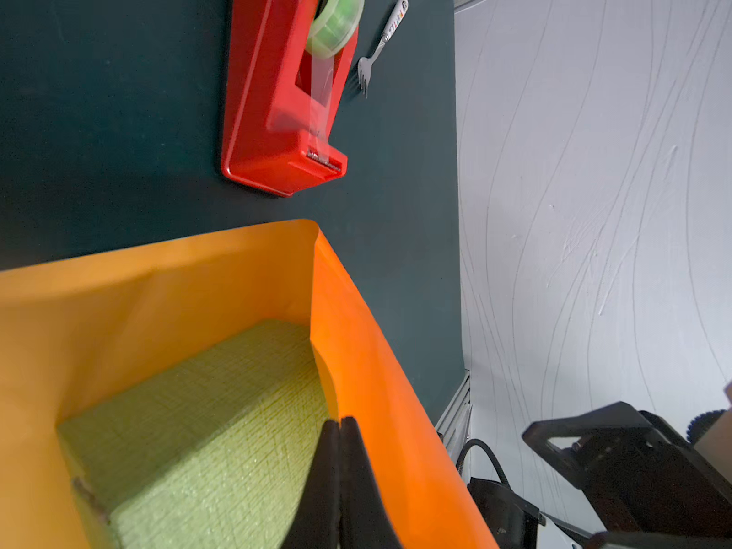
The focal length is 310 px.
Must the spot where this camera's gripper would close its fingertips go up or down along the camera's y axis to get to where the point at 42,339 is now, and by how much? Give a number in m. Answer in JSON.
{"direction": "up", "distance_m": 0.022}

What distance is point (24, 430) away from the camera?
115 mm

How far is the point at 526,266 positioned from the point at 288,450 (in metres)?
0.601

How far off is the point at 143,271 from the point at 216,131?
0.090 metres

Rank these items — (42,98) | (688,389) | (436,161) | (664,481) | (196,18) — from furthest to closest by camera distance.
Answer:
(688,389) → (436,161) → (664,481) → (196,18) → (42,98)

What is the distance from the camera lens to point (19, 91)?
108mm

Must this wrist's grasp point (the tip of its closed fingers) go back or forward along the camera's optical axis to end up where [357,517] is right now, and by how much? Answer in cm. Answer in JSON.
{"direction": "back", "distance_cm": 3.4}

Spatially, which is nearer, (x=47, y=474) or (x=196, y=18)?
(x=47, y=474)

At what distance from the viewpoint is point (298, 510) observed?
62 millimetres

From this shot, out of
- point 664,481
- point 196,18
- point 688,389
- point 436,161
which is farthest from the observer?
point 688,389

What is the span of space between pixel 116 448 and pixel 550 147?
2.222 feet

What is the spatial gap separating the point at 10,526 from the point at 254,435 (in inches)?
4.04

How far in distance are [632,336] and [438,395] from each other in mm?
347

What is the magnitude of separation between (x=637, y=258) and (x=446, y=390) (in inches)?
14.81

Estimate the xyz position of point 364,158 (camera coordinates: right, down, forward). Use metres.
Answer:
(-0.004, -0.116, 0.324)

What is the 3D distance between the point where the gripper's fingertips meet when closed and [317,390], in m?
0.069

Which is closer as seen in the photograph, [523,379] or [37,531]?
[37,531]

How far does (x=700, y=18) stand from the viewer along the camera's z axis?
18.12 inches

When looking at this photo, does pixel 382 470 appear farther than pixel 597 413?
No

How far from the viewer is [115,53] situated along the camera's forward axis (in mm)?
134

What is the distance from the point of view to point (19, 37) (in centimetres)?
10.7

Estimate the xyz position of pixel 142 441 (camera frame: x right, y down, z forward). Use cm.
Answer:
(-8.5, 5.9, 11.0)

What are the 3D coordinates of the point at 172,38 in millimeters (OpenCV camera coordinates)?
(-106, -121, 155)

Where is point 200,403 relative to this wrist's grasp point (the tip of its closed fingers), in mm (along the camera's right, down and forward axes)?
(-64, 5, 36)

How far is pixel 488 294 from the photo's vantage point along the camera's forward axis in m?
0.672

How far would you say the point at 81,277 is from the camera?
128mm

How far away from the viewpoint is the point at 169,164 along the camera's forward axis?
158 mm
